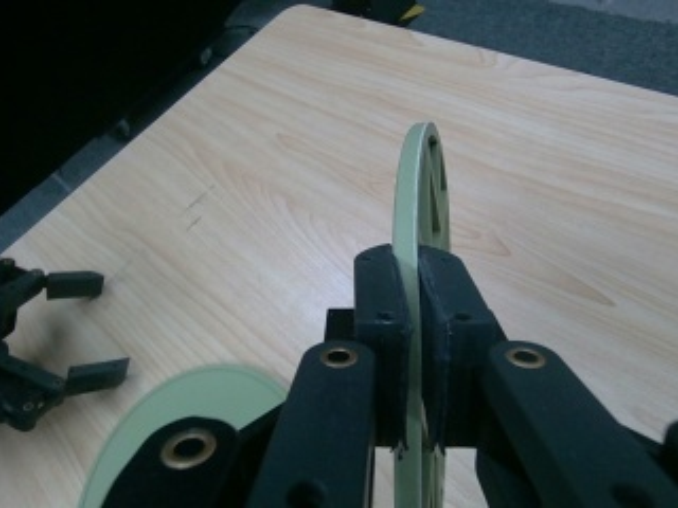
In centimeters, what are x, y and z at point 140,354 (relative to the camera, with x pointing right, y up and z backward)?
(-15.2, -7.7, -36.2)

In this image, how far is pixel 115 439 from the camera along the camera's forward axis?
0.319 meters

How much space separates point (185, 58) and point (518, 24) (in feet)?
3.343

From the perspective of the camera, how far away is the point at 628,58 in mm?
1117

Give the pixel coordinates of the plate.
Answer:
(420, 191)

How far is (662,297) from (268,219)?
0.960ft

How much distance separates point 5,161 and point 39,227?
95.2 cm

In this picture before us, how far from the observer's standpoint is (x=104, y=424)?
0.339 meters

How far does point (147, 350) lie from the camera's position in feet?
1.190

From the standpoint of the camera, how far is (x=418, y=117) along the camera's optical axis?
40.9 centimetres

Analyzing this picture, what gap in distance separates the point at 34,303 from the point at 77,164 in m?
1.340

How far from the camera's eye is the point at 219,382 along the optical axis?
317 millimetres

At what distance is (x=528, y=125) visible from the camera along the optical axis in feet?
1.205

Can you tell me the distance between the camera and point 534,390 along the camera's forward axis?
63mm

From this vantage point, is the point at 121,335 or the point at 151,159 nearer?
the point at 121,335

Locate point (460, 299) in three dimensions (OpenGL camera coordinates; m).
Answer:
(0.023, -0.008, -0.084)

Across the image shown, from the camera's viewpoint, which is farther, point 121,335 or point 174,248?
point 174,248

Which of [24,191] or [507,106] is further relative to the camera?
[24,191]
